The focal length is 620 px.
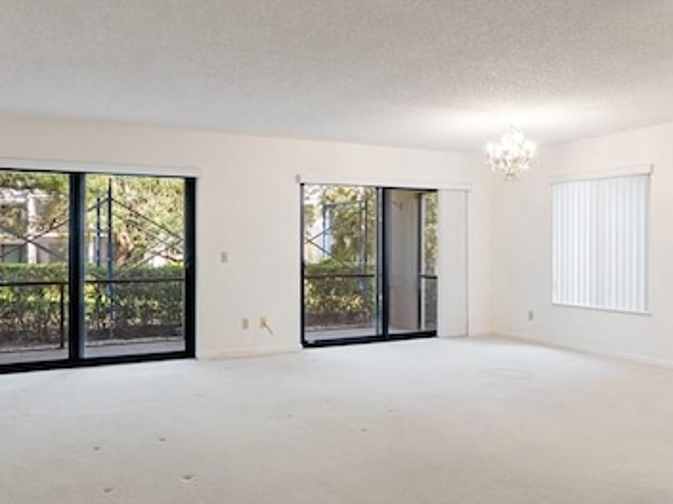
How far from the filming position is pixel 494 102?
16.6 ft

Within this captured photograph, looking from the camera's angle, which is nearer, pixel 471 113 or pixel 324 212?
pixel 471 113

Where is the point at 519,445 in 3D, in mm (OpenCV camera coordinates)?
(1068, 1142, 3774)

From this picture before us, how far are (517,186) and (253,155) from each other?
11.2 ft

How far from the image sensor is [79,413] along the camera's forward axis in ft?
13.9

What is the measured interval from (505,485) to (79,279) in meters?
4.24

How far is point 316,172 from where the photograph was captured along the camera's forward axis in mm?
6933

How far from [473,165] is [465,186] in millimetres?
328

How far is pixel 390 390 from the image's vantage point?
5.09 metres

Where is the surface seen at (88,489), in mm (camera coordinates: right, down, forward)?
(-1198, 1147, 2946)

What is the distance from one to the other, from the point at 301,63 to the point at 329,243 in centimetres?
363

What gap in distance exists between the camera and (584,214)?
707 centimetres

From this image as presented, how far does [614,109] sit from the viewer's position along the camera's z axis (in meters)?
5.45

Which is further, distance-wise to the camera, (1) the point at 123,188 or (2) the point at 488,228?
(2) the point at 488,228

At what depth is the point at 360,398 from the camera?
4825mm

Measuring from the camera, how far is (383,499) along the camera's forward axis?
116 inches

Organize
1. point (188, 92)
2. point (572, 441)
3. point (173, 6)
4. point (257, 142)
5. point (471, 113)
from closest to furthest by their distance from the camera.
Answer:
point (173, 6) < point (572, 441) < point (188, 92) < point (471, 113) < point (257, 142)

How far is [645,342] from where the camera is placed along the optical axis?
21.0ft

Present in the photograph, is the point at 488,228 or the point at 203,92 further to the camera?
the point at 488,228

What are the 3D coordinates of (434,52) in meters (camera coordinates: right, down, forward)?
(0.58, -1.19, 3.73)

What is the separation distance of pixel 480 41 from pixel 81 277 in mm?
4159

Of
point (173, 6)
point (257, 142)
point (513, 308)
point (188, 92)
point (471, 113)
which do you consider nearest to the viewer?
point (173, 6)

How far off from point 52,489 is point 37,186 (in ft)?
11.6
